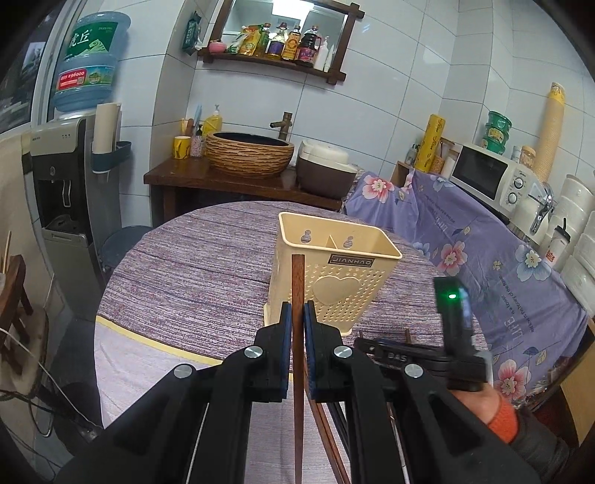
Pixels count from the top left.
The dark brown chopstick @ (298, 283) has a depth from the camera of 110 mm.
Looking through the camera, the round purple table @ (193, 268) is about 366 mm away.
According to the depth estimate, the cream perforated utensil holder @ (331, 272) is 242 mm from the camera.
